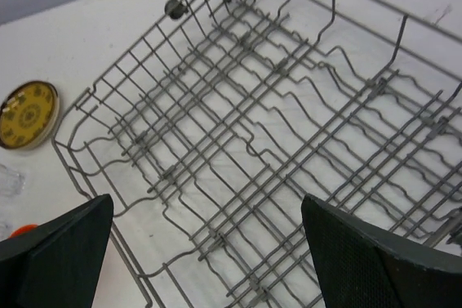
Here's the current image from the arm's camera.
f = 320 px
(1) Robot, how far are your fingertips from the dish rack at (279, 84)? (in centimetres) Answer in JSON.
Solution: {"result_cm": 36.2}
